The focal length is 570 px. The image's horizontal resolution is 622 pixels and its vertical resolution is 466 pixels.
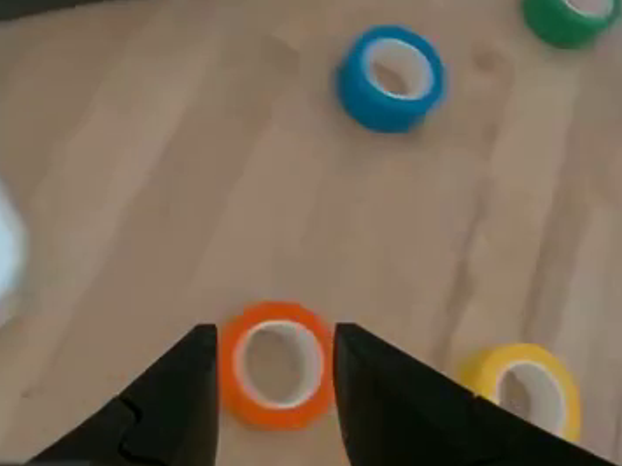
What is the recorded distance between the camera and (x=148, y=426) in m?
0.06

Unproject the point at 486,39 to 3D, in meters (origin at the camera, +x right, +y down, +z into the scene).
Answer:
(0.119, -0.135, 0.421)

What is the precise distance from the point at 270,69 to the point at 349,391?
292 millimetres

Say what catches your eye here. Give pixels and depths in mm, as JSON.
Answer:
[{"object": "roll", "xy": [272, 363], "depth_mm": 299}]

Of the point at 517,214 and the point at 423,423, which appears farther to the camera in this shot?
the point at 517,214

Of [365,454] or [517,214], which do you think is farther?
[517,214]

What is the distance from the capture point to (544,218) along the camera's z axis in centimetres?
38.6

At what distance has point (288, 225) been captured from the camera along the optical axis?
1.072 feet

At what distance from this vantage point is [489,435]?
68mm

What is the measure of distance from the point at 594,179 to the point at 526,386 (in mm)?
160

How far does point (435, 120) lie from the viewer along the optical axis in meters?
0.38

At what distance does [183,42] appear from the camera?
343 mm

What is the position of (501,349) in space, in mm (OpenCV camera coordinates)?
(100, 63, 322)

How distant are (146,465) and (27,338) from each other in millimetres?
242

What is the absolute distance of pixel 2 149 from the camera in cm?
28.6

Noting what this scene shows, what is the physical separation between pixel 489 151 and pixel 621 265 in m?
0.11

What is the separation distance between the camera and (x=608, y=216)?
40.3cm

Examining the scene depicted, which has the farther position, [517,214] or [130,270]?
[517,214]
